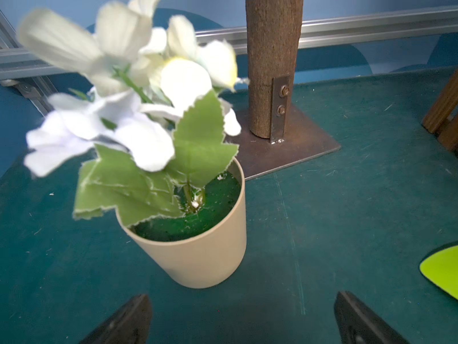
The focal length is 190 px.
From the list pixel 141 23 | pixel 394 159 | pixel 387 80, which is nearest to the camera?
pixel 141 23

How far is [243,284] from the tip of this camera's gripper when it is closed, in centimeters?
6.4

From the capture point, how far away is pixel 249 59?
211mm

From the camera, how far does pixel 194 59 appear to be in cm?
8.8

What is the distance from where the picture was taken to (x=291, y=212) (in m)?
0.186

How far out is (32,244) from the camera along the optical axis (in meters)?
0.199

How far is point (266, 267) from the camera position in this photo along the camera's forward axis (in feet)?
0.511

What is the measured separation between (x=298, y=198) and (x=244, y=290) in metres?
0.099

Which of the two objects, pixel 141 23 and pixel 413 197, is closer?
pixel 141 23

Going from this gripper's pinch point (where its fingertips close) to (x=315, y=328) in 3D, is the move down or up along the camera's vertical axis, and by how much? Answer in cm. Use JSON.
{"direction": "down", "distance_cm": 4.7}

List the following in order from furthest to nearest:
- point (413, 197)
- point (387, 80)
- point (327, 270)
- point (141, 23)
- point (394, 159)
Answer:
point (387, 80), point (394, 159), point (413, 197), point (327, 270), point (141, 23)

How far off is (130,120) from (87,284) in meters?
0.160

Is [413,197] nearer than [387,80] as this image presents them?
Yes

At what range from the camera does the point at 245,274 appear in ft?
0.505

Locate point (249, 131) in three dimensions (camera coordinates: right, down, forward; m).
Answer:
(0.030, -0.052, 0.271)

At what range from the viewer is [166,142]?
7.8cm

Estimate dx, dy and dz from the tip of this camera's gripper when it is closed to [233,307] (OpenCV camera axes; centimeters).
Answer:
(-0.4, 4.0, 4.8)

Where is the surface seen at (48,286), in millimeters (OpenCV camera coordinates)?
(-152, 90, 170)

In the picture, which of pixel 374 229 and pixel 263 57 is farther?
pixel 263 57

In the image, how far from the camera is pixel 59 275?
174mm

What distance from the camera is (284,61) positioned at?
0.193 meters

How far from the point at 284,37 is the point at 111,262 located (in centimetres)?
24.6

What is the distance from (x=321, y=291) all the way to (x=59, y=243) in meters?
0.241

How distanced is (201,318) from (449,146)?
33.0 centimetres

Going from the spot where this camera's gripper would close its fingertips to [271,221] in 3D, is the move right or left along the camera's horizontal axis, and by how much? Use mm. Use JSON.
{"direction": "right", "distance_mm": 34}

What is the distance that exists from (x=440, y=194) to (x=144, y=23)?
0.281m

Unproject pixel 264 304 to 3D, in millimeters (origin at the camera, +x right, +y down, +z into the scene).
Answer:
(27, 94, 139)
